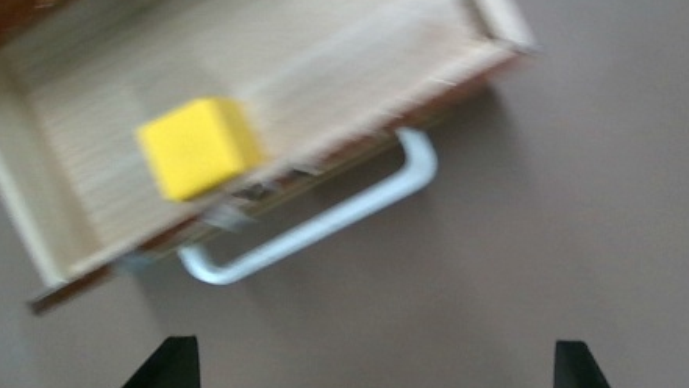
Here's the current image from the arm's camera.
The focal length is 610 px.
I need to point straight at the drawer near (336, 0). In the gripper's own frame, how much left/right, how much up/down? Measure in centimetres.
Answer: 4.2 to the left, 11.9 up
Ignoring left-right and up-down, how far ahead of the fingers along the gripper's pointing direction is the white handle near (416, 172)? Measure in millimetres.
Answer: 204
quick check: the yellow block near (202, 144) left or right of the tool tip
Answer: left
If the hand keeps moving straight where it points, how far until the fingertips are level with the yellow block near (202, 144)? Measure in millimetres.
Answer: 194
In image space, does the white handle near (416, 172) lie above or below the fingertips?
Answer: Above.
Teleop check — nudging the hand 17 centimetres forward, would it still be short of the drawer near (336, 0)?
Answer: Yes.
